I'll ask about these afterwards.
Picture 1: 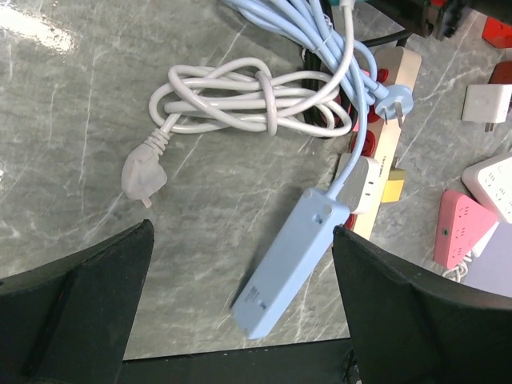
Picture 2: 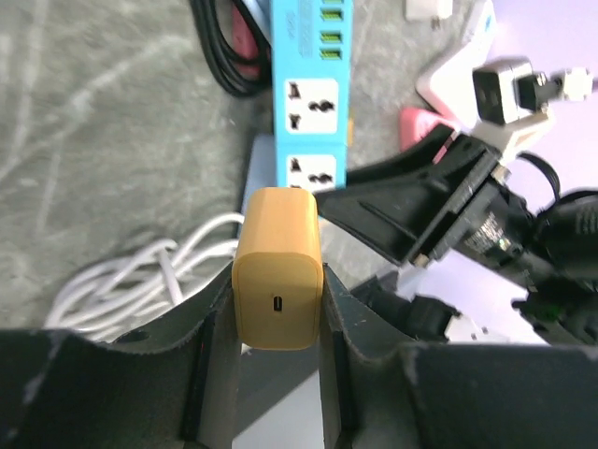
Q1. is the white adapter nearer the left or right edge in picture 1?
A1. right

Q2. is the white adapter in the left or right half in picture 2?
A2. right

